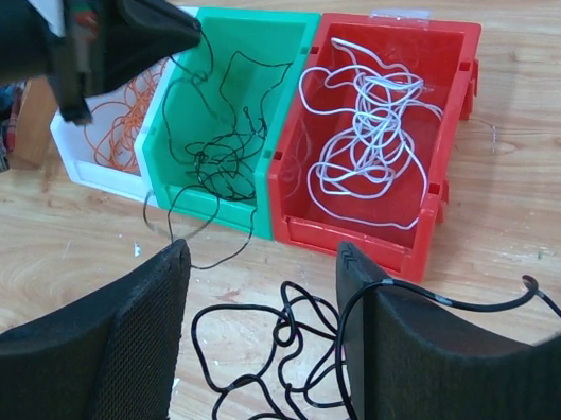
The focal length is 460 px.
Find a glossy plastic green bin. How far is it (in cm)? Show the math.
Position in the image: (272, 36)
Endpoints: (201, 219), (247, 10)
Size in the image = sqrt((247 - 201)^2 + (219 - 10)^2) = 214 px
True size: about 18.4 cm
Depth = focal length * true size / size in the image = 460 * 18.4 / 214 = 39.6 cm
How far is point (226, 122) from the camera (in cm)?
45.5
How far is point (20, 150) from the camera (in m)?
0.51
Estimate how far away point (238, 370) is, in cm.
38.3
